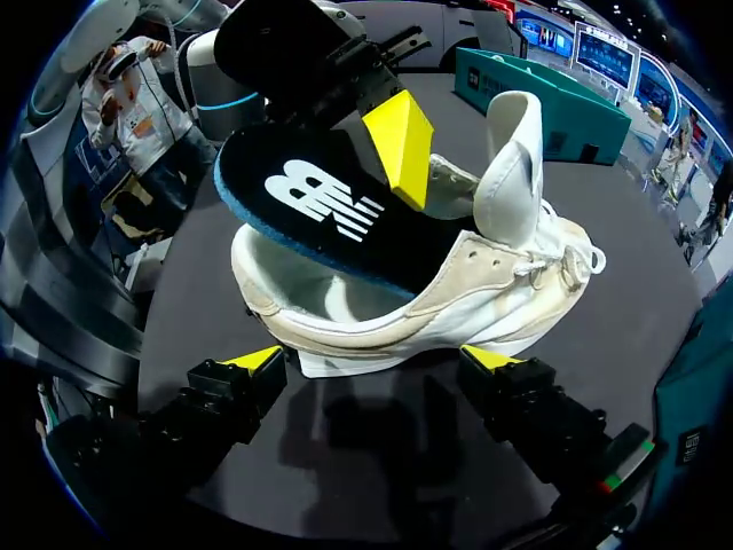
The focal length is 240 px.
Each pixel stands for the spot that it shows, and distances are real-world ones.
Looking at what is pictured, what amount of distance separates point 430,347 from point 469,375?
0.051m

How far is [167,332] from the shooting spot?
208 mm

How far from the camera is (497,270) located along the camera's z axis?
0.346ft

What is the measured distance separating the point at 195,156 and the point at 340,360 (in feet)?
3.777

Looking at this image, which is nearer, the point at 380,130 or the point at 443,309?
the point at 380,130

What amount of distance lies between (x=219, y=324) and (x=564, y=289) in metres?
0.314

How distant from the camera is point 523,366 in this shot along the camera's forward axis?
69 millimetres

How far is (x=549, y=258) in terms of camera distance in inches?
4.45

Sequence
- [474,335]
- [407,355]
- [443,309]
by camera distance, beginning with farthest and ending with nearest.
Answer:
[407,355] > [474,335] > [443,309]

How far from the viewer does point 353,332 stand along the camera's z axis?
0.370 ft

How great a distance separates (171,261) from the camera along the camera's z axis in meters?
0.272

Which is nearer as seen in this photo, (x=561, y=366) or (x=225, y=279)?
(x=561, y=366)

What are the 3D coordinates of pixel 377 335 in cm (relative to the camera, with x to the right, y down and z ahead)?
(0.4, 3.4, 11.3)

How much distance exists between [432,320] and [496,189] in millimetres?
66

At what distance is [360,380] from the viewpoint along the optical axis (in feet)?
0.570

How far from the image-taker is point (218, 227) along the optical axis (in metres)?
0.295

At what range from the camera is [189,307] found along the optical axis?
22.6cm

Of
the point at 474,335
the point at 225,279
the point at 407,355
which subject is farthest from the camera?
the point at 225,279

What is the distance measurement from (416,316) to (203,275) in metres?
0.267

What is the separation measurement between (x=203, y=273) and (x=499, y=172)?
31.2cm

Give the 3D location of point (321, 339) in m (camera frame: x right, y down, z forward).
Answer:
(-0.024, 0.038, 0.116)

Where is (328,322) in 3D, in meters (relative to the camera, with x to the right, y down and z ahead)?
(-0.020, 0.028, 0.114)
